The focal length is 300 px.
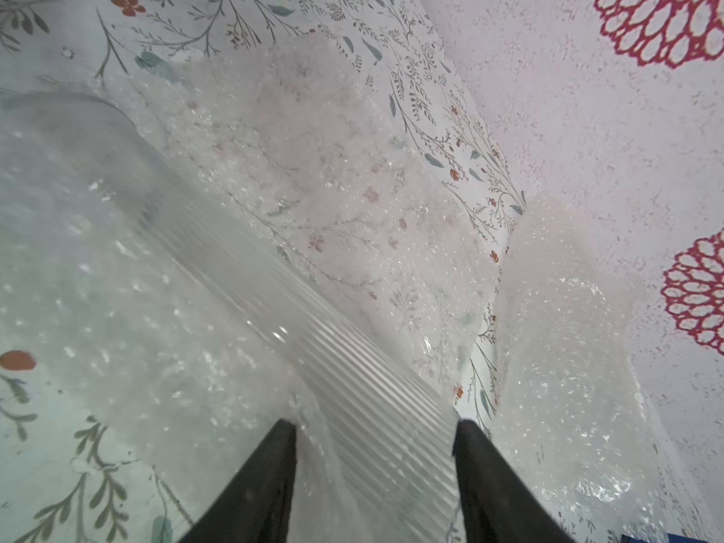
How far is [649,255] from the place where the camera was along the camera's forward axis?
41.8 centimetres

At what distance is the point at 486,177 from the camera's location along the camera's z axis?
42.5 cm

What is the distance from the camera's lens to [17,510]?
118mm

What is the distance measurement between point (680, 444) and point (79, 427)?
71.9 centimetres

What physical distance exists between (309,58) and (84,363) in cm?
29.5

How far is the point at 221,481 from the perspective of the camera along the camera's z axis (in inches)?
5.88

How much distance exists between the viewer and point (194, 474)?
146 millimetres

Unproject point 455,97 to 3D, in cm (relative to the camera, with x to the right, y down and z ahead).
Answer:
(14.7, -25.3, 46.1)

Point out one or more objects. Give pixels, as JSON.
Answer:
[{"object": "ribbed vase", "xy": [321, 338]}]

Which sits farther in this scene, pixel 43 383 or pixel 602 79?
pixel 602 79

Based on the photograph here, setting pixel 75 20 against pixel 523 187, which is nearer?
pixel 75 20

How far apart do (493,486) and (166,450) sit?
0.476ft

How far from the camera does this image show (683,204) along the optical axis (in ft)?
1.24

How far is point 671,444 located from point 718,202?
35.0 cm

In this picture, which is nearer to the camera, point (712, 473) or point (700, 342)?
point (700, 342)

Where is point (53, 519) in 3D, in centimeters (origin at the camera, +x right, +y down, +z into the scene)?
(-11.6, 8.7, 12.2)

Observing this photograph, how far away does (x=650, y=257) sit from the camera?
419 millimetres

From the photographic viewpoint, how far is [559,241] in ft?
1.06
